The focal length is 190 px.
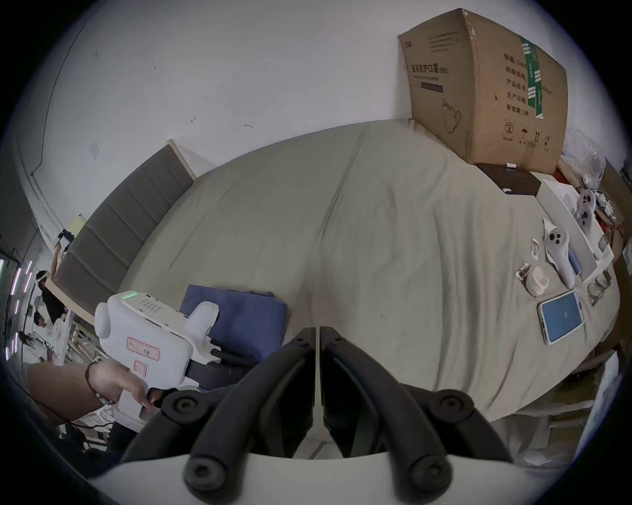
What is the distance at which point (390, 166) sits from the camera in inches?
18.53

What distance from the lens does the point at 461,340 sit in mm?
180

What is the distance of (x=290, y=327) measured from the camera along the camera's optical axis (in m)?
0.267

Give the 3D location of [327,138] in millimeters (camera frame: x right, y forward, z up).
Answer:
(53, 762, 532)

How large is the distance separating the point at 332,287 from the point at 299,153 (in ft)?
2.130

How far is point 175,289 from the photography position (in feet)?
1.323

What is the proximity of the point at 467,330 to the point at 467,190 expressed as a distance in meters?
0.337

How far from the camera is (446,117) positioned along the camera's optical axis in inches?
17.37

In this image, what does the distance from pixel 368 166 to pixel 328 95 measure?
630 millimetres

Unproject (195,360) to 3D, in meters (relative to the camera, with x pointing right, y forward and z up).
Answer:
(-0.125, 0.146, -0.112)

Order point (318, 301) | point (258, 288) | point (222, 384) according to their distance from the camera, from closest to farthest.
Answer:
point (222, 384) < point (318, 301) < point (258, 288)

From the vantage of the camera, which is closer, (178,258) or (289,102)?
(178,258)

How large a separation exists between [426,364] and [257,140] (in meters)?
1.244

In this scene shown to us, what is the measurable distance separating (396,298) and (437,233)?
0.153m

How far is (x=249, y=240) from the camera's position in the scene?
0.426 meters

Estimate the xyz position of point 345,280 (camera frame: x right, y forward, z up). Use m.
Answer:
(0.047, 0.292, -0.044)

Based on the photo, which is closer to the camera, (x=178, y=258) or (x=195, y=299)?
(x=195, y=299)

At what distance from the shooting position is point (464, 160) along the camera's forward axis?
0.417 metres

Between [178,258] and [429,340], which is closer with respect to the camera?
[429,340]

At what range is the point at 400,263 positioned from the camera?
28.2 centimetres

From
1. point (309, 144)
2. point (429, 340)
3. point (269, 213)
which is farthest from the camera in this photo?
point (309, 144)

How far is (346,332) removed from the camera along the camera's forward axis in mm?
241

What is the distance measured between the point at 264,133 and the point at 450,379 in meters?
1.258
